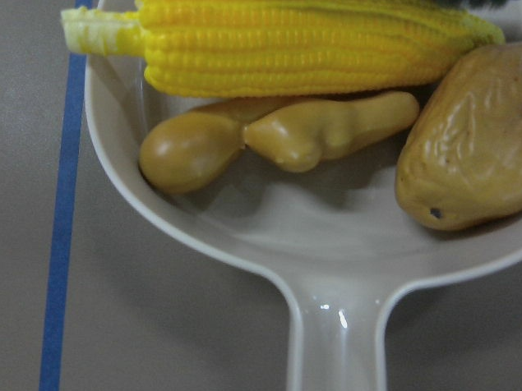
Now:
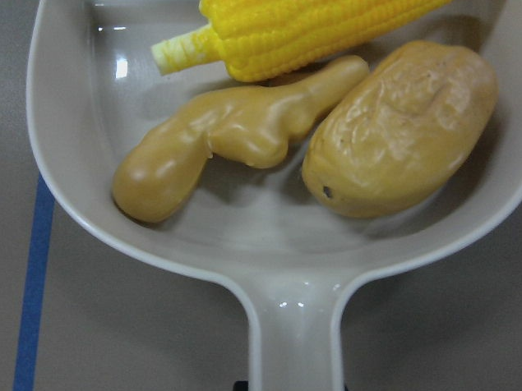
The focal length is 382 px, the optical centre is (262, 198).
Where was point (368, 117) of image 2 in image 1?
moved
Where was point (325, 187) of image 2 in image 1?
moved
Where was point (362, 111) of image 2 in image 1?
moved
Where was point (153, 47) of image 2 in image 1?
moved
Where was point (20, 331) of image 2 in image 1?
[42, 369]
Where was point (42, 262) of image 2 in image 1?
[61, 298]
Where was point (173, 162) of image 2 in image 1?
moved
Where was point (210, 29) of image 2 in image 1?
moved
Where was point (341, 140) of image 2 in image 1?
moved
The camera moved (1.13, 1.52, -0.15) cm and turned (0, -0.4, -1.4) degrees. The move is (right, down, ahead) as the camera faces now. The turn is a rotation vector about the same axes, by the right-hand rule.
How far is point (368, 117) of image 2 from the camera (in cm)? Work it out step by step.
Same point in image 1: it moved, so can't triangulate
Depth by eye ≈ 15.0 cm
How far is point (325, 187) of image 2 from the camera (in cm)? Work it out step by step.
Same point in image 1: it moved, so can't triangulate
Depth by eye ≈ 16.0 cm
